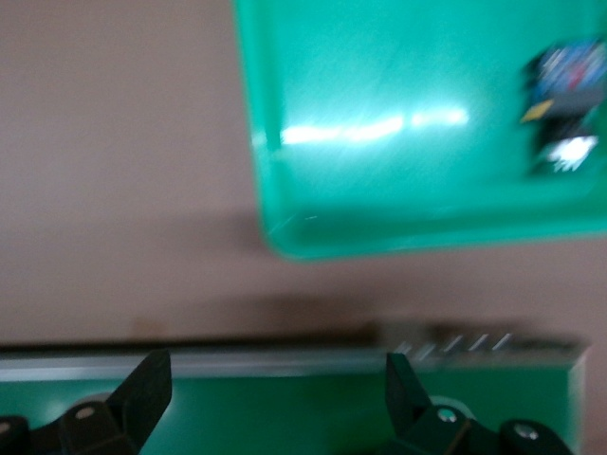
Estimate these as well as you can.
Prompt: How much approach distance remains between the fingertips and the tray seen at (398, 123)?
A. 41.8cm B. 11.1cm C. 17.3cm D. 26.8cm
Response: B.

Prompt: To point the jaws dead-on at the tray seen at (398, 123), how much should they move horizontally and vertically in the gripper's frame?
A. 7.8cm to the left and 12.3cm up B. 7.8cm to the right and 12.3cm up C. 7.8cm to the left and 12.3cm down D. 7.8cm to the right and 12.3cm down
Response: B.

